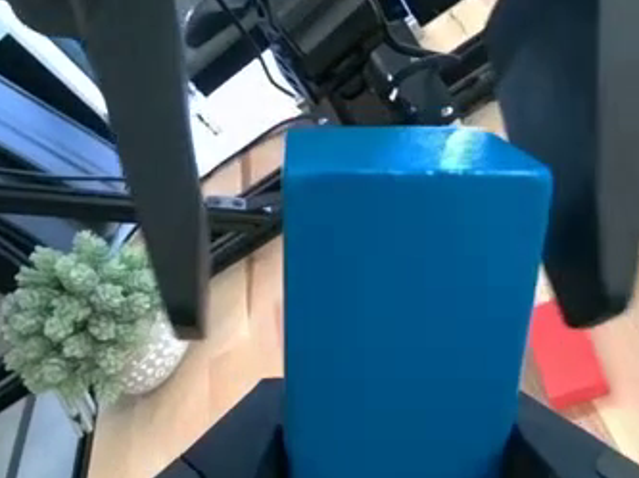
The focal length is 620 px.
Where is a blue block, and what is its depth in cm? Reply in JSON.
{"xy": [415, 200], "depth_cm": 6.9}
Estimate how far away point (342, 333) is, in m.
0.075
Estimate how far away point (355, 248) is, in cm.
7.1
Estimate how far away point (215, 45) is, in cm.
83.3
